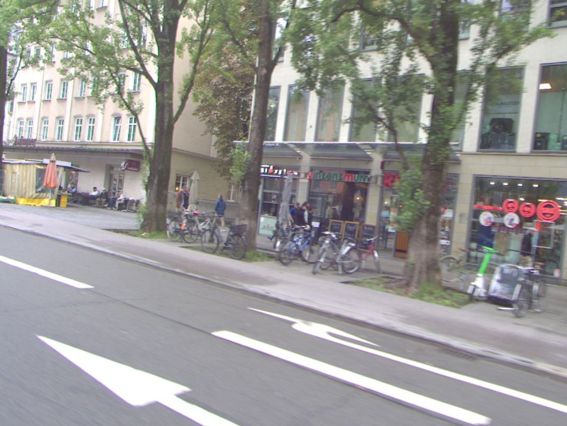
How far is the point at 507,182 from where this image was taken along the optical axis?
50.3 ft

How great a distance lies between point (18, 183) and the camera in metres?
25.5

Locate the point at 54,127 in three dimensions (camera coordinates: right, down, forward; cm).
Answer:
(-1769, -641, 3706)

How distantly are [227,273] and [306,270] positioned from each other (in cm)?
230

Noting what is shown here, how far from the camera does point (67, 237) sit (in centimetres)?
1350

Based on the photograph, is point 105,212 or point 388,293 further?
point 105,212

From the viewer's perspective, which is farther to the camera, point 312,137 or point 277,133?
point 277,133

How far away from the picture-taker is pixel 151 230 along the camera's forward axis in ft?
53.7

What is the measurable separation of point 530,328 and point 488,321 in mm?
662

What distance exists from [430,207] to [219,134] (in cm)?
1922

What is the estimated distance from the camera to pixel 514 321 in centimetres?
754

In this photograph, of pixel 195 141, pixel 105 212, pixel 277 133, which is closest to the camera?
pixel 277 133

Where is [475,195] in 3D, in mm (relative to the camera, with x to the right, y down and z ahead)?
(7166, -633, 15759)

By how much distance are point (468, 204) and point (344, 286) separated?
337 inches

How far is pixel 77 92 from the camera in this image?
35.3 meters

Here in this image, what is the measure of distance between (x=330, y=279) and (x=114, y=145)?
991 inches

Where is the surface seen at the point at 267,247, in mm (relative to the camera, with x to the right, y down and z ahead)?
(-522, 1181, 16008)

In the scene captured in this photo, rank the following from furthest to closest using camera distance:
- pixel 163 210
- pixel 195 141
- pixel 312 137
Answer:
pixel 195 141, pixel 312 137, pixel 163 210

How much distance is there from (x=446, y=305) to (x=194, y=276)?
5.21m

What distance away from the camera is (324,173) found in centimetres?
1990

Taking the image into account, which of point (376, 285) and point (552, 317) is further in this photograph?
point (376, 285)

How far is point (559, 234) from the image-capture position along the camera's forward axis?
1374cm

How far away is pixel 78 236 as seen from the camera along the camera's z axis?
13.9m
